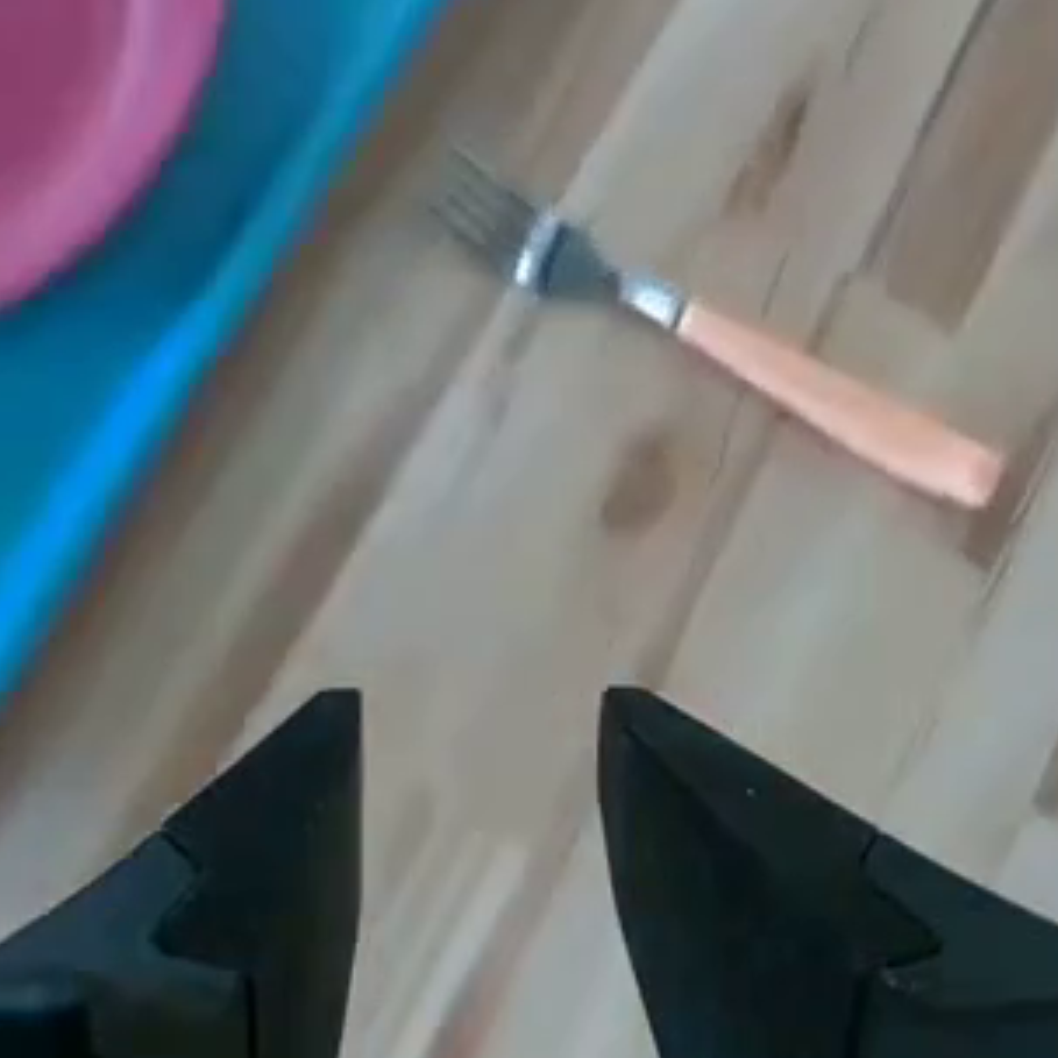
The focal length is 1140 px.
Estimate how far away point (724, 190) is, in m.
0.358
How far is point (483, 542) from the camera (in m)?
0.333
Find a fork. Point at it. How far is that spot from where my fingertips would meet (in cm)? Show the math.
Where the fingertips would meet: at (496, 744), depth ≈ 11.0 cm
Fork: at (535, 246), depth ≈ 34.5 cm
Forward = object depth - fingertip depth = 34.5 - 11.0 = 23.5 cm
Right of the fingertips ≈ 3.4 cm
Down from the fingertips ≈ -11.1 cm
Distance = √(forward² + right² + down²) = √(23.5² + 3.4² + (-11.1)²) = 26.2 cm
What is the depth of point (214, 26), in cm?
29.4
